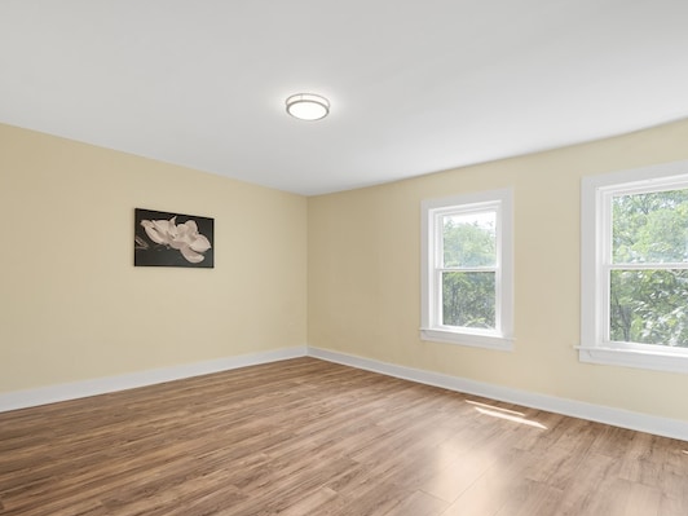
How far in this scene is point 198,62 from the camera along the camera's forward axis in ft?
7.55

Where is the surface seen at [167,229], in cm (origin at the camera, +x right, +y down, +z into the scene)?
(-209, -34, 440)

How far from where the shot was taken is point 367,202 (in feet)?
17.7

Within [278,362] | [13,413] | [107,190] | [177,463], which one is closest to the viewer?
[177,463]

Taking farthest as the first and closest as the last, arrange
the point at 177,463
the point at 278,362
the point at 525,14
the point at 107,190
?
the point at 278,362
the point at 107,190
the point at 177,463
the point at 525,14

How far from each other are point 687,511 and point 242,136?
4.00 meters

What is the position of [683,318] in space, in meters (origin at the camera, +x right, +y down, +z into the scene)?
(2.73, 0.49, 3.28)

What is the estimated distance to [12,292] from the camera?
10.8 ft

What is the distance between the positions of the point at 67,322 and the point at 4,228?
3.36 ft

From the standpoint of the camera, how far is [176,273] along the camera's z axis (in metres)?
4.50

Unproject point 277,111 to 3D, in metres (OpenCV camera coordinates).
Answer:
(-0.54, -1.16, 3.02)

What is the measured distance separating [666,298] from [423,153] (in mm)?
2418

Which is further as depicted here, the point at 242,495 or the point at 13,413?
the point at 13,413

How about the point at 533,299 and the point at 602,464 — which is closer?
the point at 602,464

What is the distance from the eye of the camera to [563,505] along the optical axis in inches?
85.8

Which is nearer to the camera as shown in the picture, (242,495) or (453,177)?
(242,495)

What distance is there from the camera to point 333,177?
4.97 metres

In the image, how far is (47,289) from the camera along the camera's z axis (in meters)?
3.48

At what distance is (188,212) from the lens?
15.2 feet

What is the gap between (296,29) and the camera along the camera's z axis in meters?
2.01

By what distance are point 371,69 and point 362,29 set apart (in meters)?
0.40

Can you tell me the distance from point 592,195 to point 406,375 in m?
2.79

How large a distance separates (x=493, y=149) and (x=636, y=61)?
1.54 m
